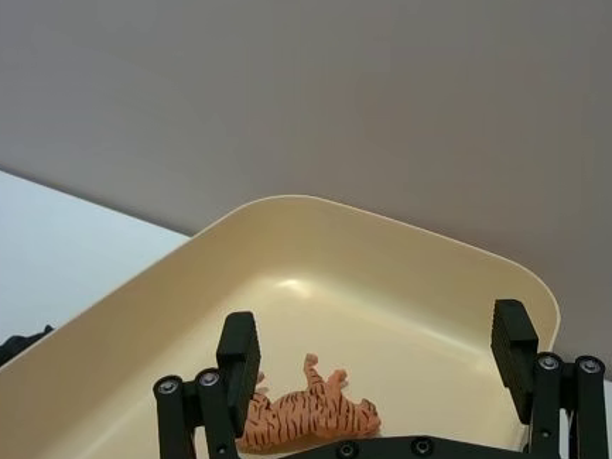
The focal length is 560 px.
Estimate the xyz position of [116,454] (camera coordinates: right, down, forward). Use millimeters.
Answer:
(-117, 140, 367)

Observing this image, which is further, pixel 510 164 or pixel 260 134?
pixel 260 134

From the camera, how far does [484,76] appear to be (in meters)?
0.34

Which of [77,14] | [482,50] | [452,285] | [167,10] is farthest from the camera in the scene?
[77,14]

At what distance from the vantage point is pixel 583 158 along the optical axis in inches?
12.96

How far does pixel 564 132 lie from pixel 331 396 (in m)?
0.23

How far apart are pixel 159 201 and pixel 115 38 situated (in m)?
0.15

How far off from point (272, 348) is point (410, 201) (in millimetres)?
152

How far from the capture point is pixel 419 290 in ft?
1.37

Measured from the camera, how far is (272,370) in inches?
16.19

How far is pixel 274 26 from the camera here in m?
0.39

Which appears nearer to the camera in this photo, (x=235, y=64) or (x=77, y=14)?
(x=235, y=64)

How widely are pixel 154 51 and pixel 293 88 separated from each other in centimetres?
13.1

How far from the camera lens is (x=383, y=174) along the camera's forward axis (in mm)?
410

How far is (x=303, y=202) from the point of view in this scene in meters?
0.44

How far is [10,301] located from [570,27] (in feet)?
1.56

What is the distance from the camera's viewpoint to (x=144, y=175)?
1.798ft

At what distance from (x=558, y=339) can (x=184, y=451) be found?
343 millimetres

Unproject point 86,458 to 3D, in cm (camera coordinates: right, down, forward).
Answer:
(-13.5, 14.2, 36.5)

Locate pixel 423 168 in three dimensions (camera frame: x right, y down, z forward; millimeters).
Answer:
(84, -44, 391)

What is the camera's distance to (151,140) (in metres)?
0.52

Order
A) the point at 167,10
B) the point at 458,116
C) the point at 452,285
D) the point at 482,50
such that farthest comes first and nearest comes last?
the point at 167,10 > the point at 452,285 > the point at 458,116 > the point at 482,50

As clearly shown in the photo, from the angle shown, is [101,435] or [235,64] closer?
[101,435]
